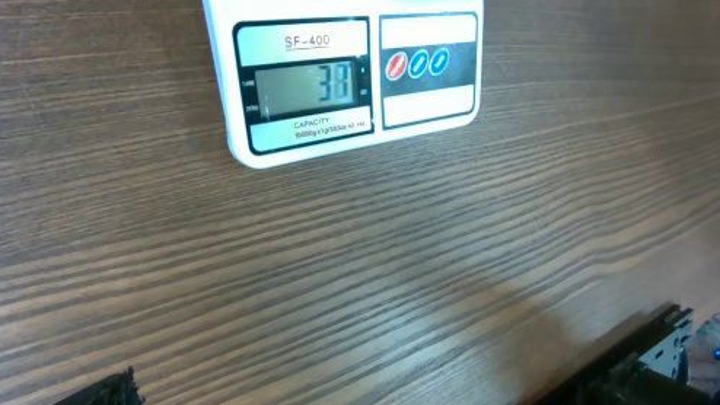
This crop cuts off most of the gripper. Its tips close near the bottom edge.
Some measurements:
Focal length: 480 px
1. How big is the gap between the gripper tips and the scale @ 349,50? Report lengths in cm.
17.3 centimetres
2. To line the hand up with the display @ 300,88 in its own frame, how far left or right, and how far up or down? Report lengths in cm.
left by 3.1 centimetres; up by 3.8 centimetres
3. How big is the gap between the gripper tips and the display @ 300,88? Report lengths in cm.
15.7 centimetres
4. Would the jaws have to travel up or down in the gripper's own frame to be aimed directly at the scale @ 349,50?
up
